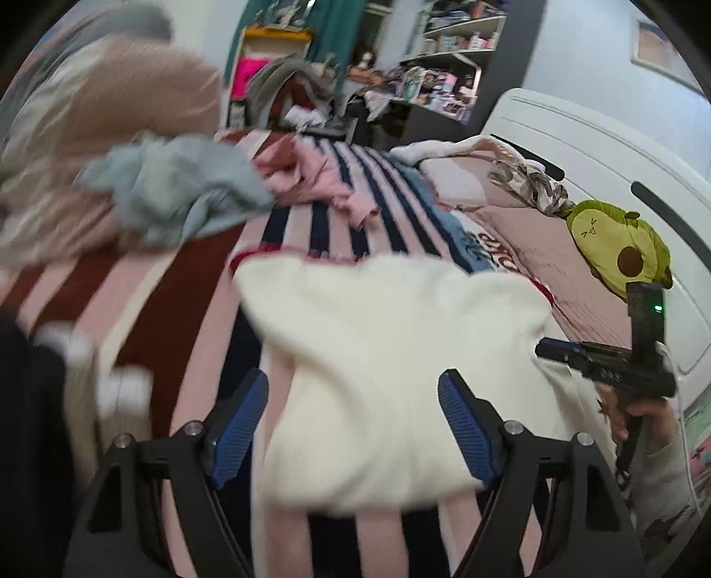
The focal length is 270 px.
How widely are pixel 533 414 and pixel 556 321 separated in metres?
0.315

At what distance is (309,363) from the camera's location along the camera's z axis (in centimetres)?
21.4

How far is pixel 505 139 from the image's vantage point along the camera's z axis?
995 mm

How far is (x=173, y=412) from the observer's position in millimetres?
163

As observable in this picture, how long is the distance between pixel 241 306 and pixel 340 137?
169.6 cm

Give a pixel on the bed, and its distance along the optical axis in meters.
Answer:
[147, 289], 0.237 meters

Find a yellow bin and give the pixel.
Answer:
(276, 35)

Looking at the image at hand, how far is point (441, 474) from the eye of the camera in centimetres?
15.9

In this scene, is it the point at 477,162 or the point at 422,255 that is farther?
the point at 477,162

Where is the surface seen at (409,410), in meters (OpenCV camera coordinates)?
(0.039, 0.078, 0.182)

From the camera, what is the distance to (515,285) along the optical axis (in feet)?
1.139

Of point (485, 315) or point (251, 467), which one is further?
point (485, 315)

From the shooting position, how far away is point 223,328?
0.240 meters

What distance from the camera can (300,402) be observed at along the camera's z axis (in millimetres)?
192

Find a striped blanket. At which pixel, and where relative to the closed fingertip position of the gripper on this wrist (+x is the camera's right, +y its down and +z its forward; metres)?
(320, 228), offset (-0.056, -0.152, 0.303)

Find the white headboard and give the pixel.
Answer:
(591, 147)

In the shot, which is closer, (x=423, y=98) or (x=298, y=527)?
(x=298, y=527)

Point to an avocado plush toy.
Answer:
[617,242]

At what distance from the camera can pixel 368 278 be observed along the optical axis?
286 millimetres

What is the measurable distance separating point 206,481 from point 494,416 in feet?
0.298

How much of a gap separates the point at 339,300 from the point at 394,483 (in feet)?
0.553

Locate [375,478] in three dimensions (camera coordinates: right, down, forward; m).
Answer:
(0.013, 0.110, 0.142)
